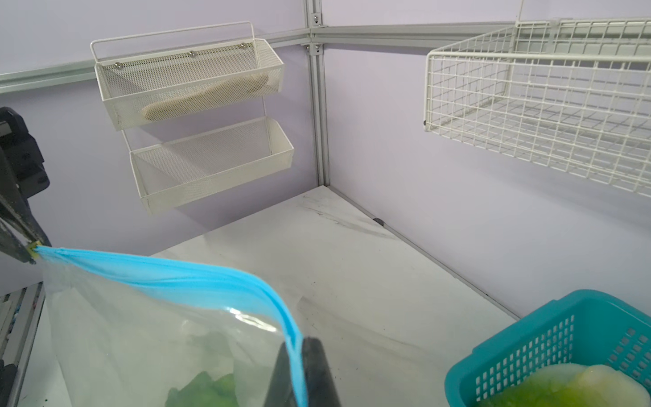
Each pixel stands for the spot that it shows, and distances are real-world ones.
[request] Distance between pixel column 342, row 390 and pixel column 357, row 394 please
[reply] 20 millimetres
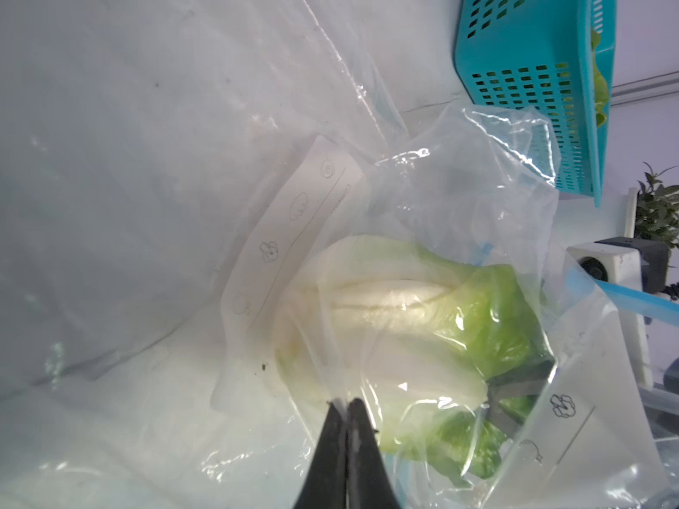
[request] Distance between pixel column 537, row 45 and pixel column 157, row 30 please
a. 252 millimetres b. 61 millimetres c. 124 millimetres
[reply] a
